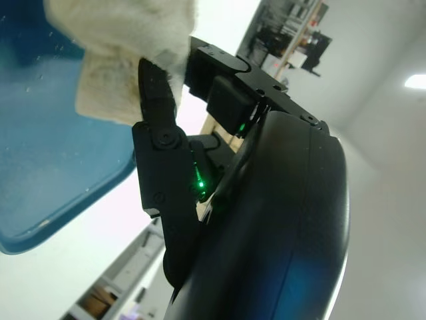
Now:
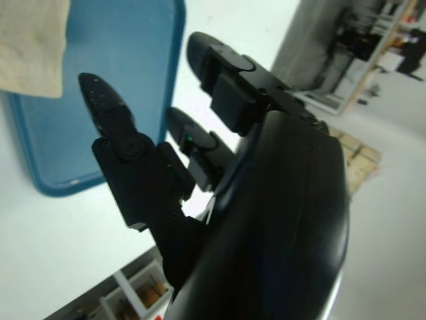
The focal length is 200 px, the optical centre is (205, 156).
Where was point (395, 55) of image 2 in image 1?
[302, 54]
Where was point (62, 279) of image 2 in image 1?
out of view
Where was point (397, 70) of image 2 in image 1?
[302, 67]
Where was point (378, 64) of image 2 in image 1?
[288, 61]
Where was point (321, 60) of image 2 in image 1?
[245, 53]
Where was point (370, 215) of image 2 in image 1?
hidden
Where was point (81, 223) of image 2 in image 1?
[46, 267]
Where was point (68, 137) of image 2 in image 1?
[42, 170]
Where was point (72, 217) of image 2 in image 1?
[36, 265]
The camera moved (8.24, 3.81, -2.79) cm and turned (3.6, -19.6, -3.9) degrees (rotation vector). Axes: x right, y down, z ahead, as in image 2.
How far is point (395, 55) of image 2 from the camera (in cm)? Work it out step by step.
Same point in image 1: (302, 54)
Lens distortion: too large to triangulate
Depth ~ 254.6 cm
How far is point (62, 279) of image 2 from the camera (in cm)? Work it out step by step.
Same point in image 1: out of view, so can't triangulate
Depth ~ 36.2 cm
